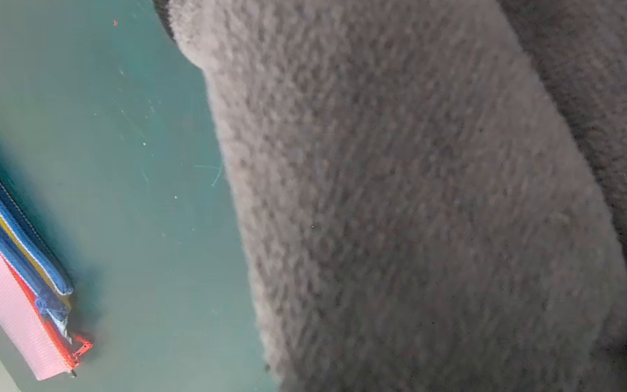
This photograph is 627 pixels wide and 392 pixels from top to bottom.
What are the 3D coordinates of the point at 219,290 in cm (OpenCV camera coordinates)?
(-4.4, 4.3, 24.8)

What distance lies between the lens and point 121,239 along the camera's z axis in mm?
297

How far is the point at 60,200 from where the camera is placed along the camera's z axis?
0.329 m

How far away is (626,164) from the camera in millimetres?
79

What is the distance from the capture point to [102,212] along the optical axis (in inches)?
11.71

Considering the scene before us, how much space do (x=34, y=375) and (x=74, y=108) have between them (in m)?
0.473

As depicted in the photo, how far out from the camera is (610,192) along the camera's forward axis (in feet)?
0.266

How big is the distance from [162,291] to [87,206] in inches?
2.64

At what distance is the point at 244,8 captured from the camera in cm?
7.2

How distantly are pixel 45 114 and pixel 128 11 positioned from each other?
11.9 centimetres

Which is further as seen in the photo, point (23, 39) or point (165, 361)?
point (165, 361)

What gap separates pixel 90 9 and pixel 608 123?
209mm

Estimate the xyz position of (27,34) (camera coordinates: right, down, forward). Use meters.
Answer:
(-0.140, -0.077, 0.259)

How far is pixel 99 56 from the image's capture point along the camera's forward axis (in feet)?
0.734

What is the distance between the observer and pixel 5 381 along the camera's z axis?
2.435ft

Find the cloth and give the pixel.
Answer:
(403, 133)

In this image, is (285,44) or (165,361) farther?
(165,361)
